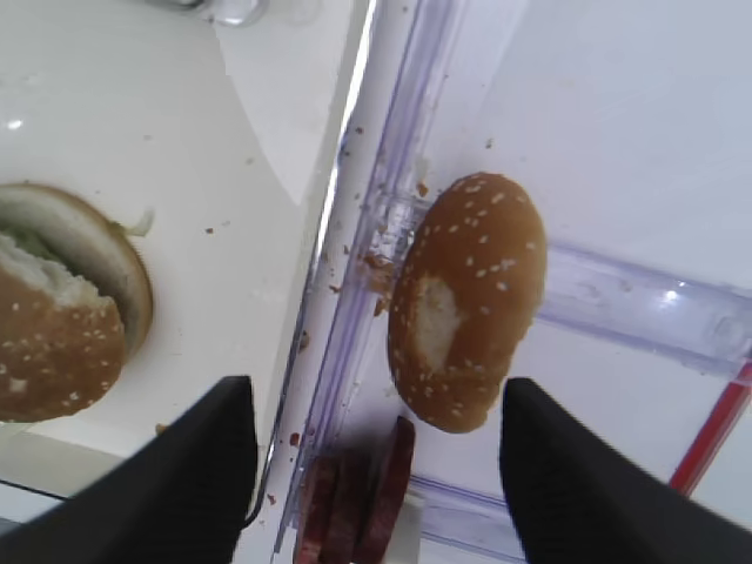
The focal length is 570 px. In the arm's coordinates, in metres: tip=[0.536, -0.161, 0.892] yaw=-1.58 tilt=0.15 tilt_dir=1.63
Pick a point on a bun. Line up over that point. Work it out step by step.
Bun: pixel (468, 293)
Going straight down, the gripper lands at: (408, 291)
Gap right in the image ≈ 0.018 m
Gap up in the image ≈ 0.009 m
Image right, in the arm's axes = (cos(yaw), sin(yaw)) = (cos(-1.58), sin(-1.58)) = (-0.009, -1.000)
Image up, in the arm's axes = (-sin(yaw), cos(yaw)) = (1.000, -0.009)
Move = gap right × image right + gap up × image up = 0.018 × (-0.009, -1.000) + 0.009 × (1.000, -0.009) = (0.009, -0.018) m
New position = tip + move = (0.536, -0.161) + (0.009, -0.018) = (0.545, -0.179) m
Length of the move = √(0.009² + (-0.018)²) = 0.02012 m
Lined up to begin with (within 0.02 m)? 0.02012 ≥ 0.02, so no
